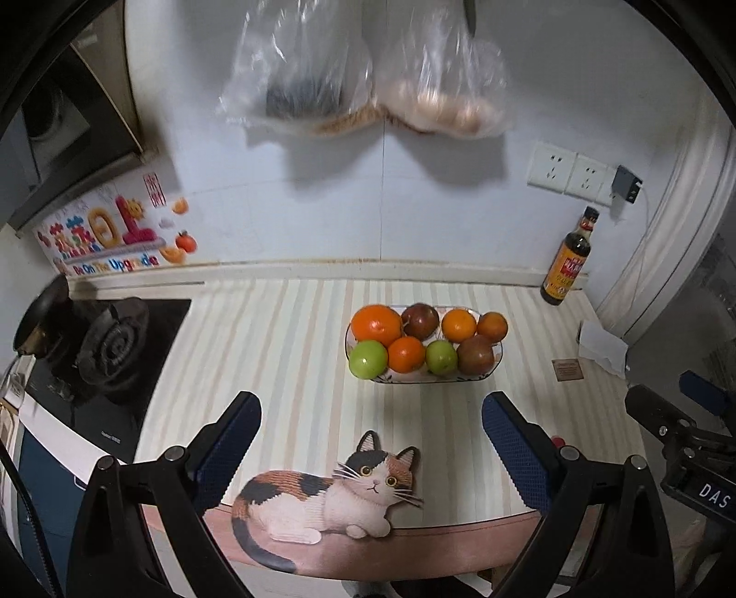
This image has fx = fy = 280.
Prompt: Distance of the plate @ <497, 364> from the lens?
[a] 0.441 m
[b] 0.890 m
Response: a

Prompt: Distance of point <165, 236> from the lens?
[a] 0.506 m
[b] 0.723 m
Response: a

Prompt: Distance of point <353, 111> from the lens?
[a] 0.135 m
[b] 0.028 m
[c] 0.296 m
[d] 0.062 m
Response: c

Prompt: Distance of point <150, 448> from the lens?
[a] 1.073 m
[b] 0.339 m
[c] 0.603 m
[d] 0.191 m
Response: b

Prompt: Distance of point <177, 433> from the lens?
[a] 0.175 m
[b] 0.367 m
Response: b

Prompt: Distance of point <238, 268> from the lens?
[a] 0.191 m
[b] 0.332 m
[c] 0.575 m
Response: c

